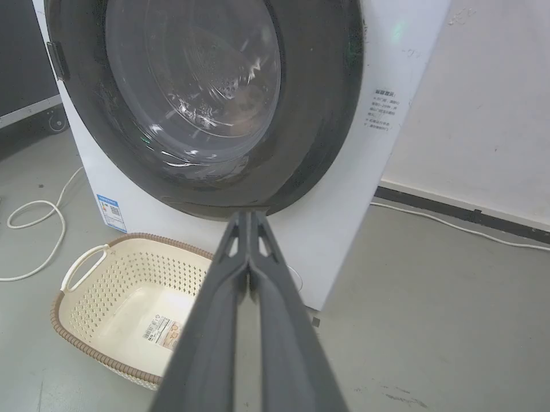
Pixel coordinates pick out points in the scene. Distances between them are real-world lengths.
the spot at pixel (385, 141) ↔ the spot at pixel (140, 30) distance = 0.402 m.
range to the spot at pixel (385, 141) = 0.369 m.
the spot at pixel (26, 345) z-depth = 0.498 m.
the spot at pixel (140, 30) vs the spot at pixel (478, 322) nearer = The spot at pixel (140, 30).
